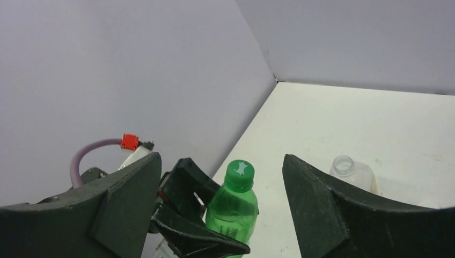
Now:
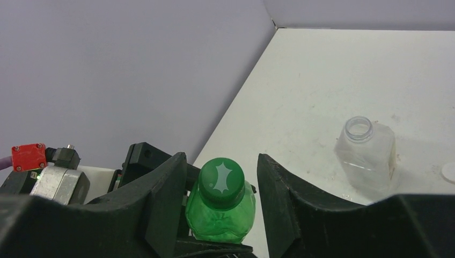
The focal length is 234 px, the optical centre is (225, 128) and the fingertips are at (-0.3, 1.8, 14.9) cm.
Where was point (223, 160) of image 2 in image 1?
[243, 161]
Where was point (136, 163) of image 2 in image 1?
[183, 168]
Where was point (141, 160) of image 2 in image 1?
[186, 167]
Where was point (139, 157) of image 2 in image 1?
[185, 165]
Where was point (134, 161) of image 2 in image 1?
[181, 167]
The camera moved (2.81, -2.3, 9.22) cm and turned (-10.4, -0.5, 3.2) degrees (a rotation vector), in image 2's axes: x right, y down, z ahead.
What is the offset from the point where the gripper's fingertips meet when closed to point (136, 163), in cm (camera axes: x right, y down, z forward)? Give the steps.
In image 1: (183, 168)
Lens distortion: small
With the camera's turn undone = (183, 168) rotated by (10.4, 0.5, -3.2) degrees = (187, 127)
Shift in x = 187 - 136 = 51 px
Pixels from centre = 187 - 225 = -38 px
Depth = (focal length * move right - pixels from centre * move ahead) / shift = (234 * 2.81 - (-38) * 9.22) / 51 = (657.54 - (-350.36)) / 51 = 1007.9 / 51 = 19.8 cm
Right of the camera = (x - centre x) * depth / focal length = (136 - 225) * 19.8 / 234 = -7.5 cm
Down from the camera = (y - centre y) * depth / focal length = (163 - 128) * 19.8 / 234 = 3.0 cm
From the fingertips = (right, down, depth) - fingertips = (-7.5, 3.0, 19.8) - (-0.3, 1.8, 14.9) = (-7.2, 1.2, 4.9) cm
If I closed now, would that point be between the fingertips? no
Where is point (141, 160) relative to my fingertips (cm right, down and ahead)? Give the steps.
In image 1: (186, 167)
Lens distortion: small
With the camera's turn undone = (186, 167) rotated by (10.4, 0.5, -3.2) degrees = (190, 126)
Shift in x = 190 - 141 = 49 px
Pixels from centre = 190 - 225 = -35 px
Depth = (focal length * move right - pixels from centre * move ahead) / shift = (234 * 2.81 - (-35) * 9.22) / 49 = (657.54 - (-322.7)) / 49 = 980.24 / 49 = 20.0 cm
Right of the camera = (x - centre x) * depth / focal length = (141 - 225) * 20.0 / 234 = -7.2 cm
Down from the camera = (y - centre y) * depth / focal length = (160 - 128) * 20.0 / 234 = 2.7 cm
From the fingertips = (right, down, depth) - fingertips = (-7.2, 2.7, 20.0) - (-0.3, 1.8, 14.9) = (-6.9, 0.9, 5.1) cm
If I closed now, would that point be between the fingertips? no
